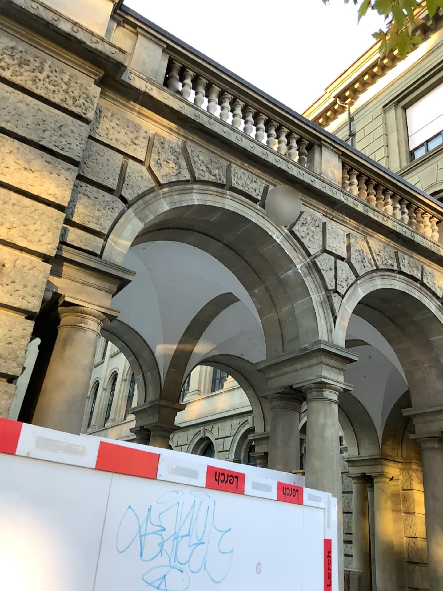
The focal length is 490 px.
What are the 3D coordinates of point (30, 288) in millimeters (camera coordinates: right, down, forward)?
(-1512, -7, 3896)

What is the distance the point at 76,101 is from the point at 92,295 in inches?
75.5

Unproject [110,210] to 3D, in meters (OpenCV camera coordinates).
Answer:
(-1.08, -0.78, 4.80)

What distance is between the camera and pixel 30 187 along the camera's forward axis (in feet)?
13.6

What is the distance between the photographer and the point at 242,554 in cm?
364

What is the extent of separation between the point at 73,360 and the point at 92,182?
66.9 inches

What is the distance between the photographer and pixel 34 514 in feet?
7.69

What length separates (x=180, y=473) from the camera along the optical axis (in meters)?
3.21

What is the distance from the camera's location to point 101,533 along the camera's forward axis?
8.65 feet

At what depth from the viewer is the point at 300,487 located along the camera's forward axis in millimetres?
4484

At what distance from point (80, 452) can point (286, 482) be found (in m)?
2.28

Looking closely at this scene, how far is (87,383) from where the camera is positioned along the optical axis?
4191 millimetres

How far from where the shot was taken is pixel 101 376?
14.1 feet

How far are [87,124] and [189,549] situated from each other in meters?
3.80

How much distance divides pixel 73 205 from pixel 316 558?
13.0ft

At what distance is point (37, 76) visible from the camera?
179 inches

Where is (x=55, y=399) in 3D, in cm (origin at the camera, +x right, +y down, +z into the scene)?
(-134, 89, 399)
